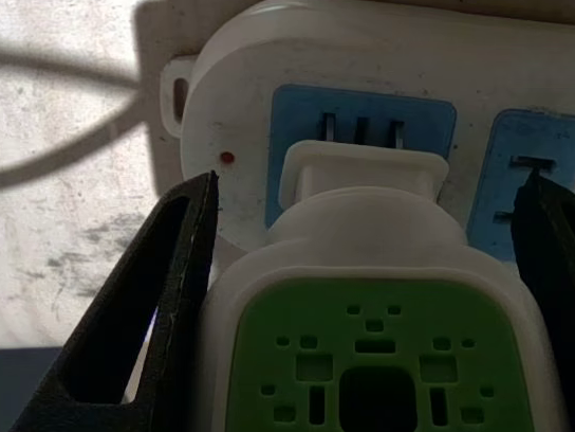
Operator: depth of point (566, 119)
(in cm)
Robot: 13.8
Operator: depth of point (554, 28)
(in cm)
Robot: 14.4
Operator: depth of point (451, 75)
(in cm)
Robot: 13.7
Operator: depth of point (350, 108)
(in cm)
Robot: 14.1
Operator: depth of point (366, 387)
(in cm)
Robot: 8.3
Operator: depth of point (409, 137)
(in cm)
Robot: 14.3
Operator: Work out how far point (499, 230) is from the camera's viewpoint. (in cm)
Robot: 15.3
